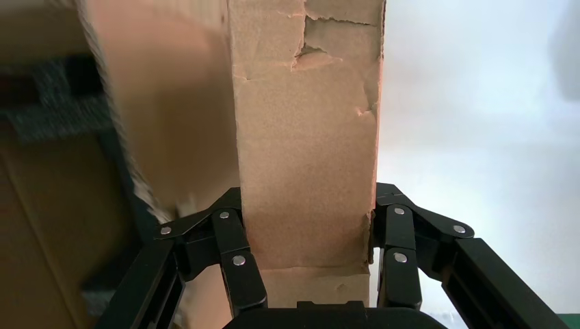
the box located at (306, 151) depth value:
5 inches
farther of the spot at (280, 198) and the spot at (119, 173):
The spot at (119, 173)
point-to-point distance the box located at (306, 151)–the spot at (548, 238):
16 inches
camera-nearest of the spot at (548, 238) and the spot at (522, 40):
The spot at (522, 40)
